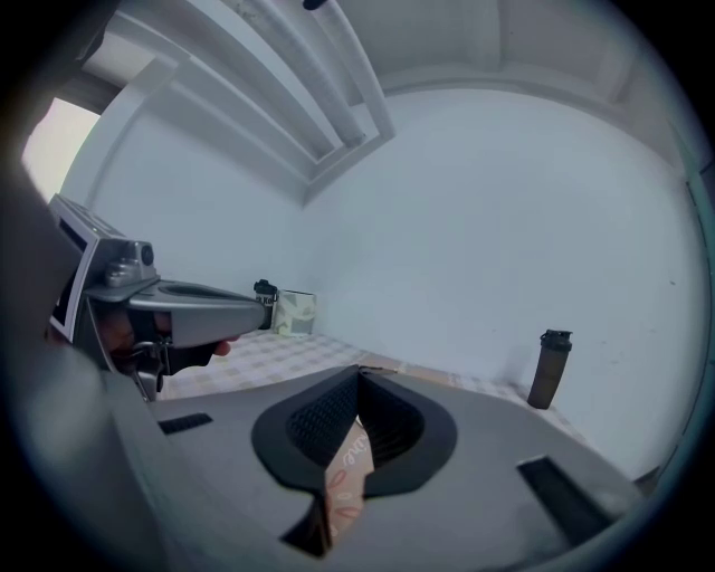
the spot at [406, 299] observed depth (centimeters) = 64.3
depth to the spot at [283, 337] (centimeters) = 63.1
the spot at [248, 337] depth from viewpoint (centimeters) = 54.0
